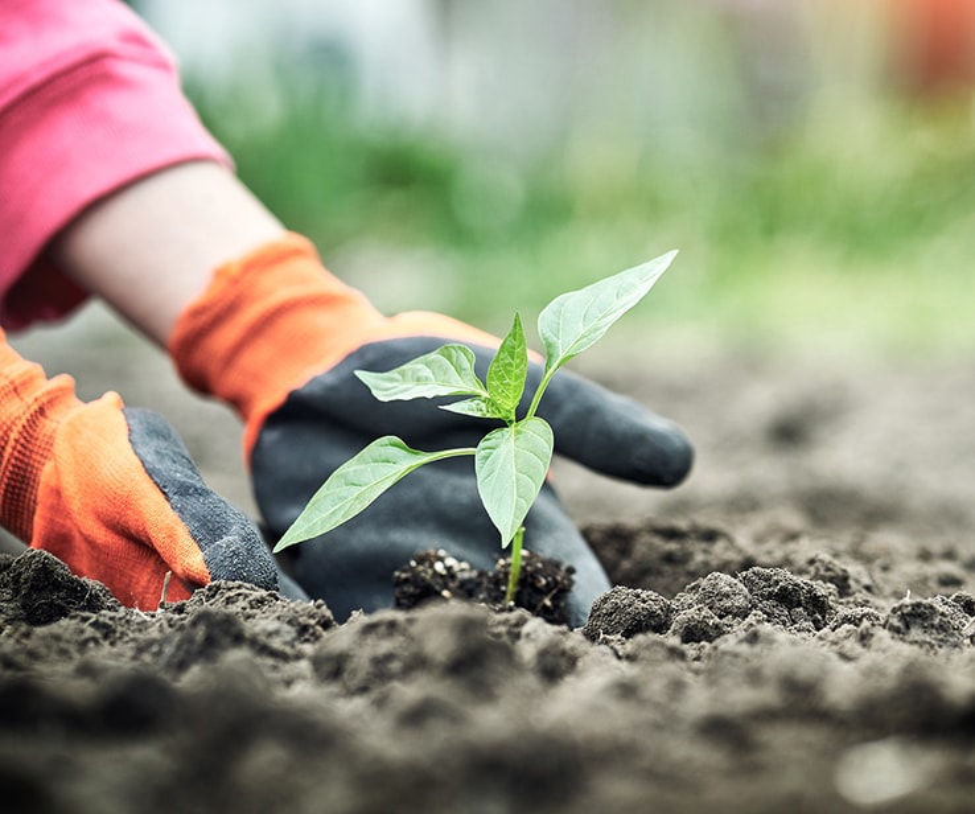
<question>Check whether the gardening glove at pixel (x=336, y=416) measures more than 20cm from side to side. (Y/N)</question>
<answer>N.</answer>
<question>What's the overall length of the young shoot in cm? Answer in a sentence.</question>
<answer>The span of the young shoot along its longest direction is 15.0cm.</answer>
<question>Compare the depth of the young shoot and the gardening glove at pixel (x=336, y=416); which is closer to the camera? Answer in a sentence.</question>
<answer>Weighing the young shoot against the gardening glove at pixel (x=336, y=416) for camera distance, the nearer is the young shoot.</answer>
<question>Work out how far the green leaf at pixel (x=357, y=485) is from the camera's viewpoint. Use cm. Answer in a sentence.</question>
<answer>The camera sees the green leaf at pixel (x=357, y=485) at a depth of 48.3cm.</answer>
